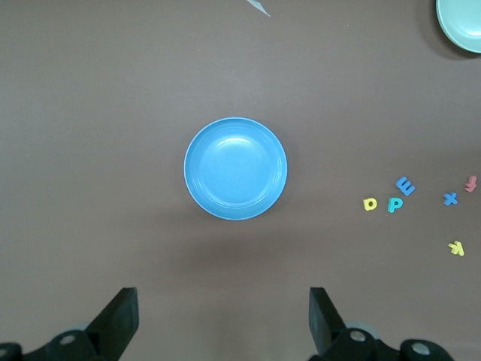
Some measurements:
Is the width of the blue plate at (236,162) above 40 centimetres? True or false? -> False
